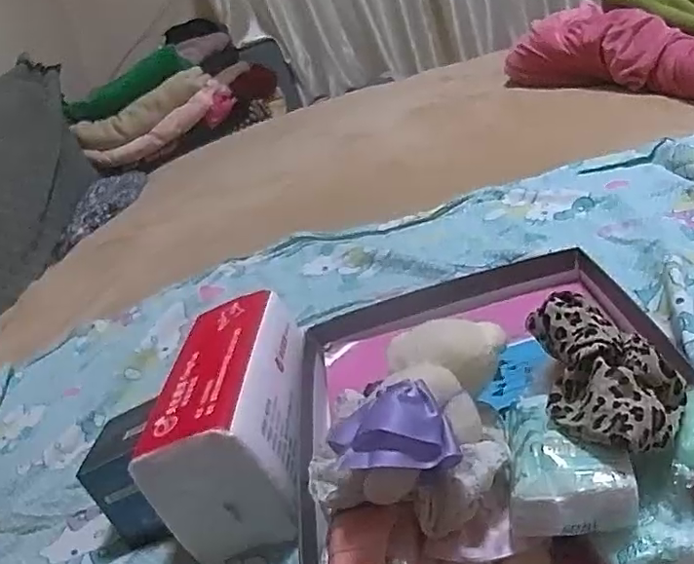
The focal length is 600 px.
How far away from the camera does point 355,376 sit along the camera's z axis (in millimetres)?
436

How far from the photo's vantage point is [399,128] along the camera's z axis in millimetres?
1179

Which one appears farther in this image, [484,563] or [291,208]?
[291,208]

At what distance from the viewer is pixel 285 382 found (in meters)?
0.393

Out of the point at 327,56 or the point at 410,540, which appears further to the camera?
the point at 327,56

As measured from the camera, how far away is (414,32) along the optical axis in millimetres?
2808

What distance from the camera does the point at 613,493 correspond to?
20.8 cm

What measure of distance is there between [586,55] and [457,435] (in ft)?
3.328

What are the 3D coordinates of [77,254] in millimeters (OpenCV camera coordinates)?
(-600, -91, 1249)

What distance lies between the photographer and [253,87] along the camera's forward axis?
245.8 cm

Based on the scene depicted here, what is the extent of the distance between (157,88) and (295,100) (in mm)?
936

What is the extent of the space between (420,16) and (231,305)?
270.5 centimetres

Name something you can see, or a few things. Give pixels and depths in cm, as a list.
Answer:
- round tan bed (401, 160): 96.0 cm
- leopard-print scrunchie (605, 374): 23.4 cm
- red tissue pack (230, 403): 32.2 cm
- dark blue box (108, 476): 37.2 cm
- purple bow (420, 413): 23.6 cm

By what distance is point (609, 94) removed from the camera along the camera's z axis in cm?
98.8

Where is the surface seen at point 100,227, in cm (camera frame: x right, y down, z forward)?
(-60.9, -16.2, 140.4)

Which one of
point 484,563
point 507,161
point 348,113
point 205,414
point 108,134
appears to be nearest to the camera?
point 484,563

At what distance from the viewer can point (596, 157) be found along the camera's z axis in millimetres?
708

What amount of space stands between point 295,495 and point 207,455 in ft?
0.199
